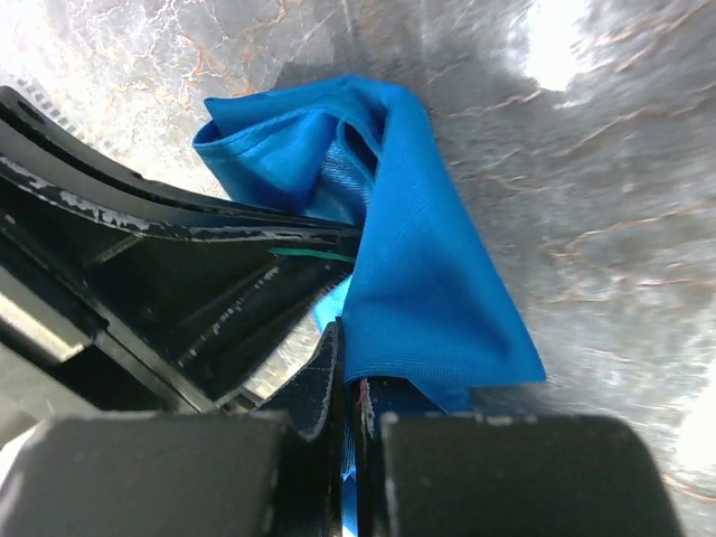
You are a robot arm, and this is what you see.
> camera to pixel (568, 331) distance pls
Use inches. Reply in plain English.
About 5.6 in.
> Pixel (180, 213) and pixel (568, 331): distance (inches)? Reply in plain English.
The distance is about 5.0 in.
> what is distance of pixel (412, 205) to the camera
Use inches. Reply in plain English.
I'd say 4.7 in.
